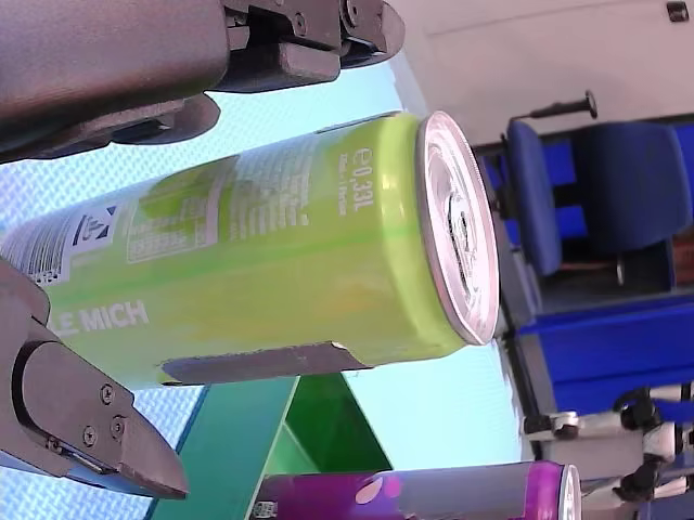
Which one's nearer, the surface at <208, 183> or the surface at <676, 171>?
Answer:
Should be the surface at <208, 183>.
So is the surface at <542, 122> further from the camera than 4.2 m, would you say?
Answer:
No.
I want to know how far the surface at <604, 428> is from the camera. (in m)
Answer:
Maybe 2.21 m.
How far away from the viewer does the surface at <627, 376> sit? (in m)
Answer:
I'd estimate 2.94 m.
